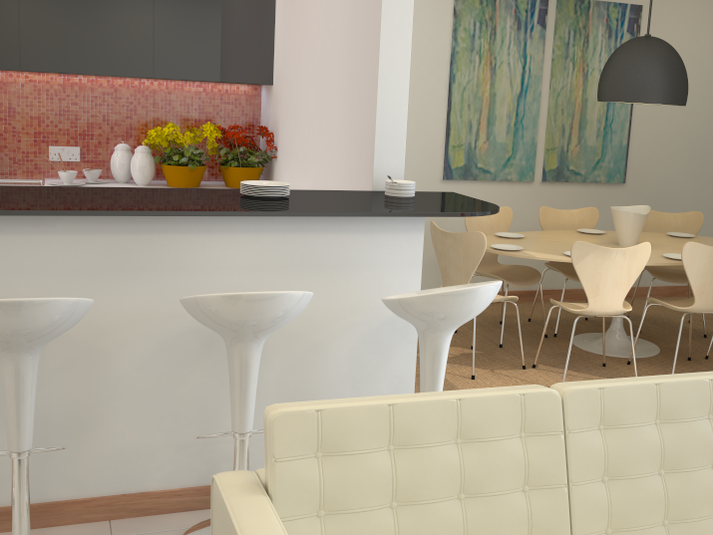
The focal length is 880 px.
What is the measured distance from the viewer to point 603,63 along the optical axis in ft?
23.8

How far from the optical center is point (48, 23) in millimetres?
5570

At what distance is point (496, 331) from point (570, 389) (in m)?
4.19

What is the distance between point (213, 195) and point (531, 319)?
373 cm

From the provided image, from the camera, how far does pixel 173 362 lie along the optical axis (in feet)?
11.2

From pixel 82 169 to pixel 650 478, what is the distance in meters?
4.79

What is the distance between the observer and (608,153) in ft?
24.4

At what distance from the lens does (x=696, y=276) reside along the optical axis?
5298 millimetres

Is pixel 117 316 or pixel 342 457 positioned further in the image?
pixel 117 316

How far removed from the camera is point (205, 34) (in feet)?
19.3

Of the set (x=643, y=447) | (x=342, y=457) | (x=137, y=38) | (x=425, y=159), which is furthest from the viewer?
(x=425, y=159)

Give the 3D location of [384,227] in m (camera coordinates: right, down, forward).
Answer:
(0.11, -0.16, 3.58)

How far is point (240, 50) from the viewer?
597cm

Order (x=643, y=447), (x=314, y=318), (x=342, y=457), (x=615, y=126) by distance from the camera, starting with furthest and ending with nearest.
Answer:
(x=615, y=126), (x=314, y=318), (x=643, y=447), (x=342, y=457)

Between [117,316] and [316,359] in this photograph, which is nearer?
[117,316]

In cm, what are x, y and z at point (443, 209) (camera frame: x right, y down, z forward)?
(36, -24, 362)

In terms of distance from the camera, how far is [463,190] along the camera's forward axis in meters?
7.09

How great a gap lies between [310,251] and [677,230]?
14.2ft

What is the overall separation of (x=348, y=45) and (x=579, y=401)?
2715 mm

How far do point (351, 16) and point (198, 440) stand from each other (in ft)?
7.37

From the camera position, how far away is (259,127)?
622 cm

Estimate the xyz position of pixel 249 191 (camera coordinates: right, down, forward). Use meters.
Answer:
(-0.45, -0.32, 3.73)

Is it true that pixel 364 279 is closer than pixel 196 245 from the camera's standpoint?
No
